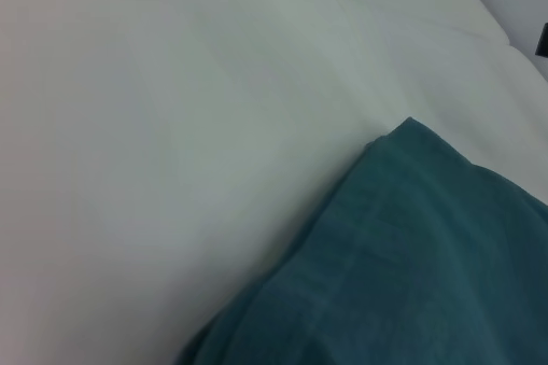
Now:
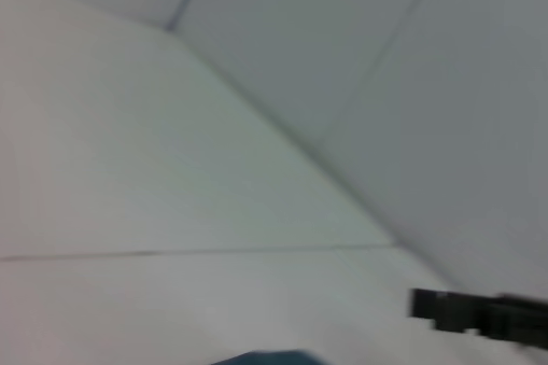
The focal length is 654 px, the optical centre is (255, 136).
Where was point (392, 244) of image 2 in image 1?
[502, 43]
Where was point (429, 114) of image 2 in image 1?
out of view
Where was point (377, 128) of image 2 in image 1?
out of view
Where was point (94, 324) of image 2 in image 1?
[189, 20]
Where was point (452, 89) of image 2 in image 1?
out of view
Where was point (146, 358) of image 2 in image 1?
[243, 69]
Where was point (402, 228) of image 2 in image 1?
[516, 29]
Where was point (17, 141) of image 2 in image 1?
out of view
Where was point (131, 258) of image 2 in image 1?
out of view
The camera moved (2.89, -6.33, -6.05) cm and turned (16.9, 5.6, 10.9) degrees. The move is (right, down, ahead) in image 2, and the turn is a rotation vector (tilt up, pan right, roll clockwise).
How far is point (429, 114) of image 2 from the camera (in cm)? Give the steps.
Same point in image 1: out of view, so can't triangulate
Depth ~ 89.2 cm
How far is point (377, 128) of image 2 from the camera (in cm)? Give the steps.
Same point in image 1: out of view, so can't triangulate
Depth ~ 93.9 cm
